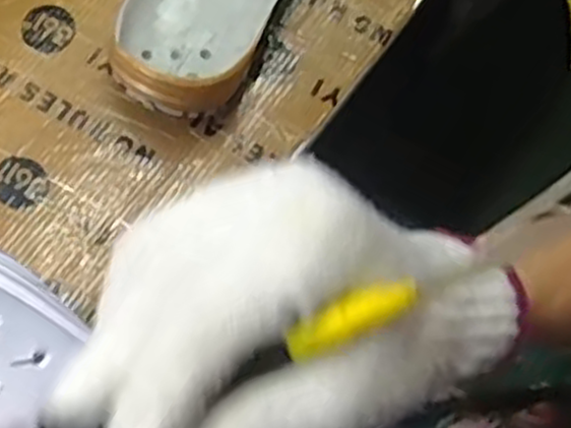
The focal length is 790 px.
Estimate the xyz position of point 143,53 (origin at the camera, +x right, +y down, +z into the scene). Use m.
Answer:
(-0.083, -0.094, 0.456)

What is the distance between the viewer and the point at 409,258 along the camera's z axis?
0.807ft

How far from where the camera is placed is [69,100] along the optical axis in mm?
469

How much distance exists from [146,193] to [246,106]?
0.272 feet

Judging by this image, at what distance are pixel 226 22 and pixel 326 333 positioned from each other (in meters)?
0.293

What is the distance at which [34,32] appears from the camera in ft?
1.560

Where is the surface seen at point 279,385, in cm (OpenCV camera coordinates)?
(-0.3, 4.9, 23.2)

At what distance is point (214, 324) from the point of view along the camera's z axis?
212 millimetres

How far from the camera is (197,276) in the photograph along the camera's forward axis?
221 mm

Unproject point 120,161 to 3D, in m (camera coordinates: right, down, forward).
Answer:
(-0.099, -0.031, 0.465)

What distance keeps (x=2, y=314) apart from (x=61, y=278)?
16.9 centimetres

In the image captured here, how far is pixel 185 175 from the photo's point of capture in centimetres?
47.1

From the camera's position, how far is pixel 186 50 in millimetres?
467

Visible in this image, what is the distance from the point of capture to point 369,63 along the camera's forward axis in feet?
1.679

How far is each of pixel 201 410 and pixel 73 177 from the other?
269 mm

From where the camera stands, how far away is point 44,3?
481 millimetres
